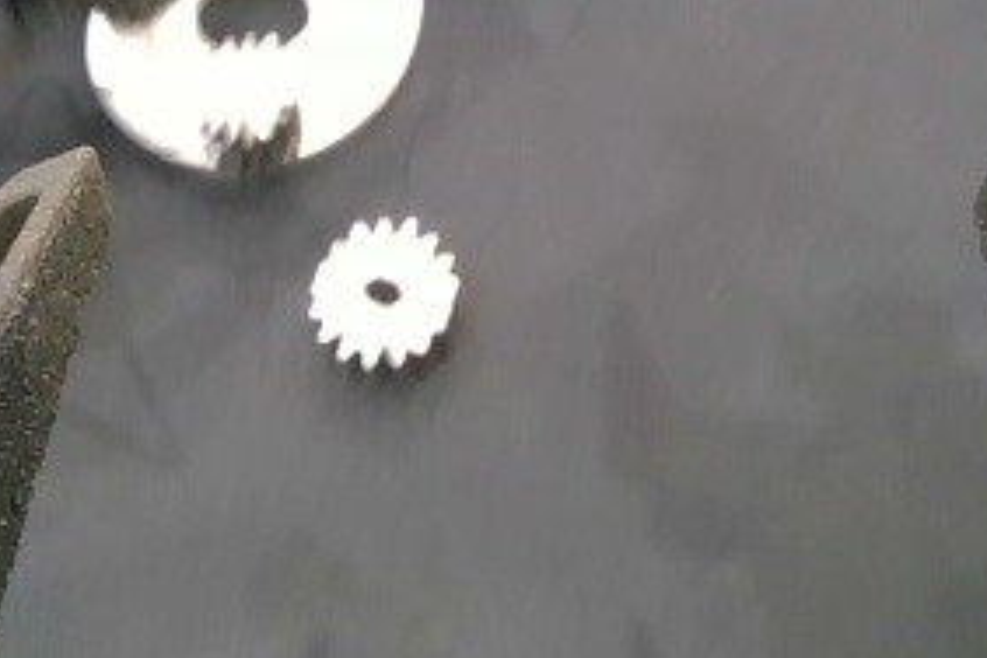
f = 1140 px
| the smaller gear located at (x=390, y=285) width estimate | 5.2 cm. |
